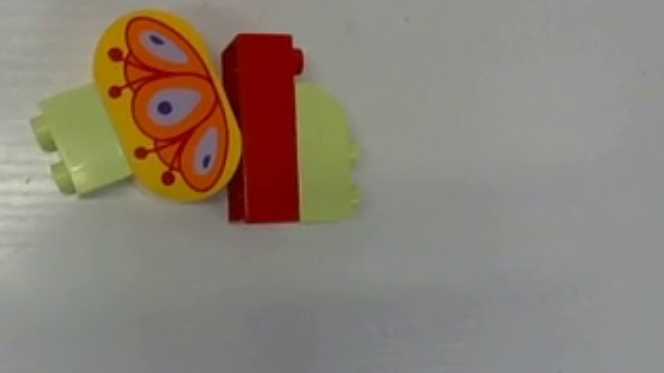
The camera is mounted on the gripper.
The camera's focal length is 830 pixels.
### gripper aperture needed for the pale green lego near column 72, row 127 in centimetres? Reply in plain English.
Looks like 1.9 cm.

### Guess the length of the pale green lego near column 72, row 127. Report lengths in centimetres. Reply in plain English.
Looks like 3.1 cm.

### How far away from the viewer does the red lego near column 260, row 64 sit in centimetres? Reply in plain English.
Somewhere near 27.7 cm.

